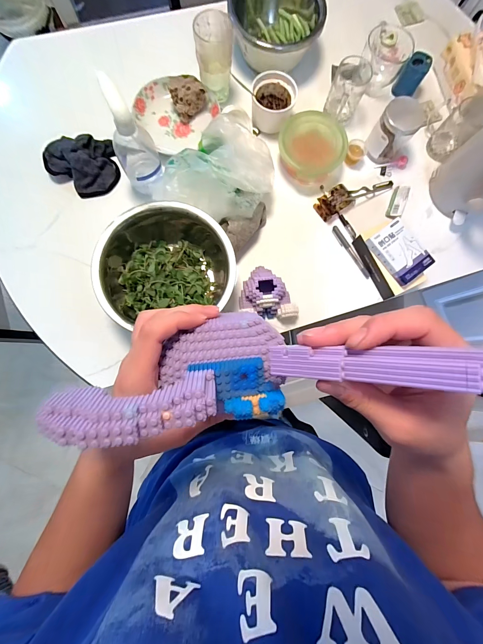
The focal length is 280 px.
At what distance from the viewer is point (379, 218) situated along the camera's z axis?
0.641 metres

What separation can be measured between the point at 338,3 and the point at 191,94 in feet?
1.708

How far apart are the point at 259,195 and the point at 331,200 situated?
0.581 ft

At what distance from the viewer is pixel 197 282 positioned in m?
0.572

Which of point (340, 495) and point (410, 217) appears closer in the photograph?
point (340, 495)

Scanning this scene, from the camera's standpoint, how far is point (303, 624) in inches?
6.87

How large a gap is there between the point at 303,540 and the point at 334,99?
810 millimetres

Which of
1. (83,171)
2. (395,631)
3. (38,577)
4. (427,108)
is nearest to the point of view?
(395,631)

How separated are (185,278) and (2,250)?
0.383 meters

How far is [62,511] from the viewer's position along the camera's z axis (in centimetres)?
25.8

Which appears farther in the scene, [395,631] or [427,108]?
[427,108]

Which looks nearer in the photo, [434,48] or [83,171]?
[83,171]

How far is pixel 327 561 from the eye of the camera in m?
0.210

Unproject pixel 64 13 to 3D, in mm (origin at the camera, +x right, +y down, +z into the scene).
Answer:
(-884, -1543, 1385)

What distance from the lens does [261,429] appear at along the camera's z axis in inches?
16.35

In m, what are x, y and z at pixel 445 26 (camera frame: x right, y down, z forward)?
(0.517, -0.748, 0.701)

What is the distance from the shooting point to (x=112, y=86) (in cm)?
42.1

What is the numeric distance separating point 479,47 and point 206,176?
0.723 m

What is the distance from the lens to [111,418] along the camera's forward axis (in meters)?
0.156

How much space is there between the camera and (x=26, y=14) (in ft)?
3.850

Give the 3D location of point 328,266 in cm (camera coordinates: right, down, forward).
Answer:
(20.8, -13.2, 65.8)

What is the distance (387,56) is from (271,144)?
0.377 m

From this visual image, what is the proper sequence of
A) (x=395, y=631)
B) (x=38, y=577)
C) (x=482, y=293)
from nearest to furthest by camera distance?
(x=395, y=631) < (x=38, y=577) < (x=482, y=293)
